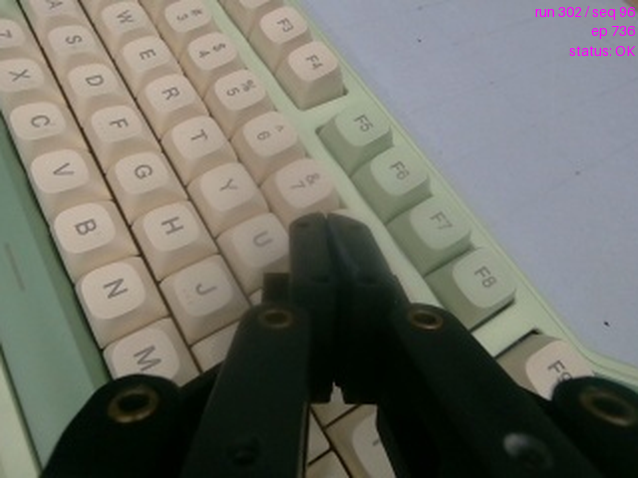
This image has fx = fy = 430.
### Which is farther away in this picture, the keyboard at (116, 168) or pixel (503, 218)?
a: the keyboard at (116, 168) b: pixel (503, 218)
b

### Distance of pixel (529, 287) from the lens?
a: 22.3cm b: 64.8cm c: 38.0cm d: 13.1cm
d

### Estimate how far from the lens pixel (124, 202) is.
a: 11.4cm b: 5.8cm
a

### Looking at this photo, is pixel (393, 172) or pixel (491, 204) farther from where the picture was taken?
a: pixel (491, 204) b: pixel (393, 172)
a

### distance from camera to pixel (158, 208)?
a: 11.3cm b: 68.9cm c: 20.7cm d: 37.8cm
a

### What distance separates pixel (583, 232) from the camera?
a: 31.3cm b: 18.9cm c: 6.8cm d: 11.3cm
b

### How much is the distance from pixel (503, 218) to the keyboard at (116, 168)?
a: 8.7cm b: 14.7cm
b

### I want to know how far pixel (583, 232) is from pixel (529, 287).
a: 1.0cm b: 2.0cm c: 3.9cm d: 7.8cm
d

